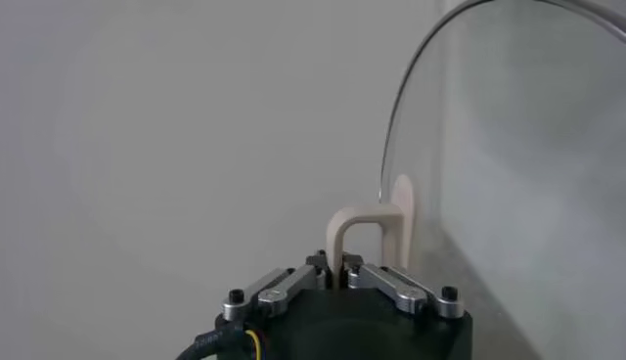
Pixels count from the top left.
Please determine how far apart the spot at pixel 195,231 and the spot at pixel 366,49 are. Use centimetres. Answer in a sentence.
The spot at pixel 195,231 and the spot at pixel 366,49 are 45 centimetres apart.
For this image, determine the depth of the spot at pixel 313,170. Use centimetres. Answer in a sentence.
The camera sees the spot at pixel 313,170 at a depth of 58 centimetres.
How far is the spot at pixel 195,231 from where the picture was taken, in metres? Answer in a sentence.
The range from the camera to the spot at pixel 195,231 is 0.61 metres.
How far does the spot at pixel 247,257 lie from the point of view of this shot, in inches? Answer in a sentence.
The spot at pixel 247,257 appears at a camera distance of 25 inches.
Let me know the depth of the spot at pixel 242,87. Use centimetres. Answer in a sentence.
From where the picture was taken, the spot at pixel 242,87 is about 53 centimetres away.
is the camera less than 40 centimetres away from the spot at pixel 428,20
no
